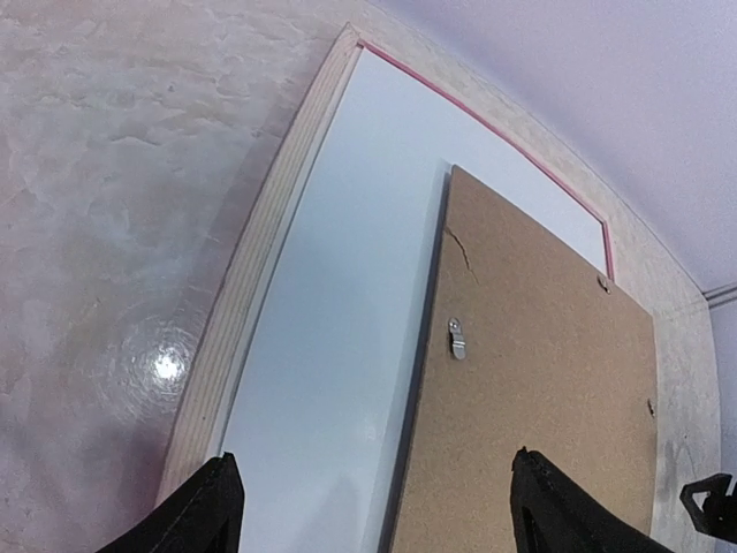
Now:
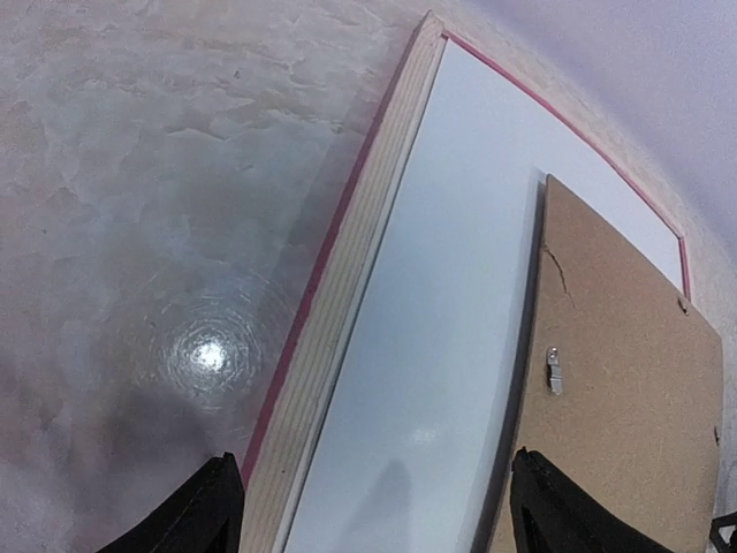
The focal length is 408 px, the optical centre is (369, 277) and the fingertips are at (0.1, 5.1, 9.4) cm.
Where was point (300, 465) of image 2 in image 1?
[220, 416]
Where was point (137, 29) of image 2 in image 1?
[86, 50]
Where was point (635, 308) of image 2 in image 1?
[547, 285]
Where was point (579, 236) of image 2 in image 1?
[485, 219]
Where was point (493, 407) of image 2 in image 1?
[400, 372]
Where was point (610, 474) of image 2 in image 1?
[527, 437]
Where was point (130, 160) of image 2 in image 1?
[80, 165]
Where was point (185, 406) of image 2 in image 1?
[127, 369]
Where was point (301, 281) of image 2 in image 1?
[220, 263]
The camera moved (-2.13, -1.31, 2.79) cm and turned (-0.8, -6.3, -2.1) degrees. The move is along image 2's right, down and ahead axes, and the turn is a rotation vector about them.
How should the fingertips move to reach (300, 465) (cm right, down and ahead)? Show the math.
In image 1: (220, 416)
Lens distortion: large, but it has little effect on this depth
Without the rotation = (220, 416) rotated by (0.8, 6.3, 2.1) degrees = (265, 401)
Parallax in y = 401 - 465 = -64 px
Pixels from centre = 401 - 277 = 124 px
Depth = (focal length × move down - pixels from centre × move ahead) / parallax = (408 × (-1.31) - 124 × 2.79) / (-64) = (-534.48 - 345.96) / (-64) = -880.44 / (-64) = 13.8 cm
Right of the camera ≈ -2.5 cm
Down from the camera ≈ 6.9 cm
Offset = (right, down, depth) - fingertips = (-2.5, 6.9, 13.8) - (0.1, 5.1, 9.4) = (-2.6, 1.8, 4.4) cm
Between the fingers? no
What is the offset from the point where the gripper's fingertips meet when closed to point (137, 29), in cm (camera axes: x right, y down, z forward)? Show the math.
In image 1: (86, 50)
Lens distortion: too large to triangulate
Depth by eye ≈ 16.1 cm
Right of the camera ≈ -12.1 cm
Down from the camera ≈ -13.0 cm
Offset = (right, down, depth) - fingertips = (-12.1, -13.0, 16.1) - (0.1, 5.1, 9.4) = (-12.2, -18.1, 6.7) cm
Between the fingers? no
